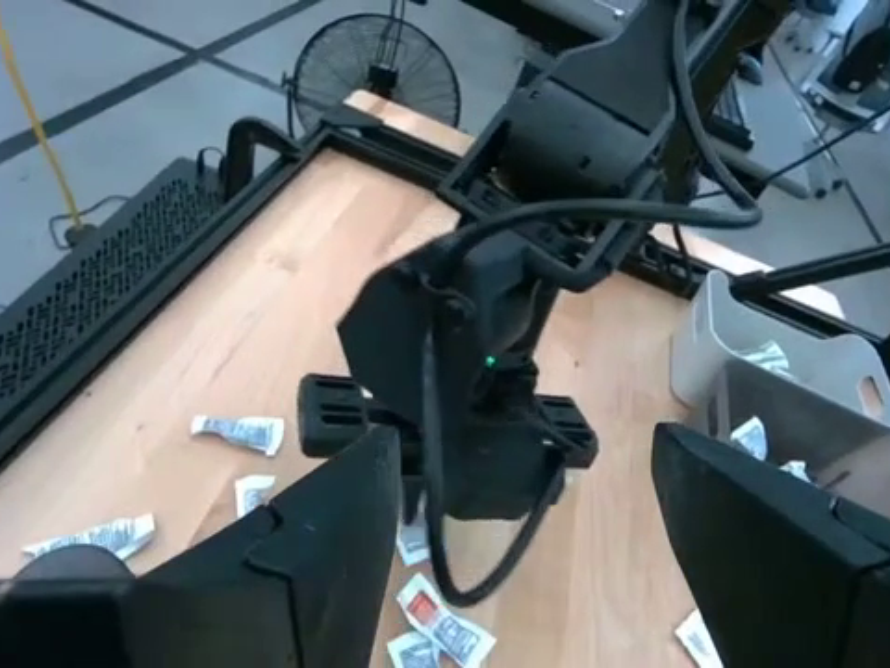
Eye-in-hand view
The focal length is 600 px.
Determine the axial distance between the fingertips and the small white packet located at (455, 633). Answer in centimeters. Leave out the unit. 17.6
Is the small white packet located at (455, 633) leftwards compared to the claw? Return a boolean. true
